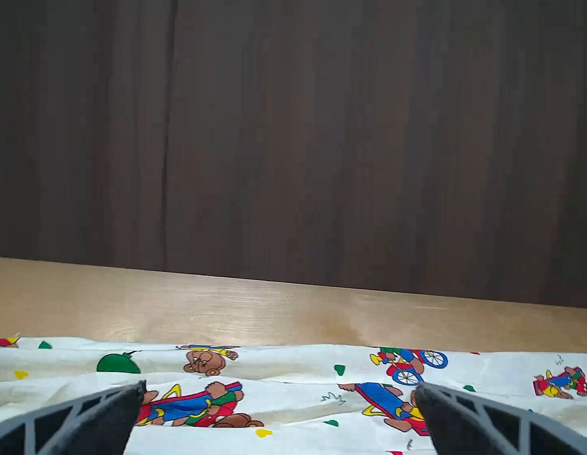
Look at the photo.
<question>The spot at (293, 414) to the spot at (254, 218), how far?
[1] 814 mm
[2] 1430 mm</question>
<answer>[1] 814 mm</answer>
<question>The spot at (293, 414) closer than the spot at (226, 312)?
[1] Yes
[2] No</question>
<answer>[1] Yes</answer>
<question>What is the range offset of the spot at (276, 305) behind the spot at (130, 364)?
[1] 103 mm
[2] 166 mm
[3] 40 mm
[4] 64 mm</question>
<answer>[2] 166 mm</answer>
<question>What's the camera depth reading for the spot at (254, 218)?
[1] 459 mm
[2] 2185 mm
[3] 211 mm
[4] 1002 mm</question>
<answer>[4] 1002 mm</answer>
<question>please estimate depth for the spot at (456, 293)
[1] 1050 mm
[2] 102 mm
[3] 222 mm
[4] 483 mm</question>
<answer>[1] 1050 mm</answer>
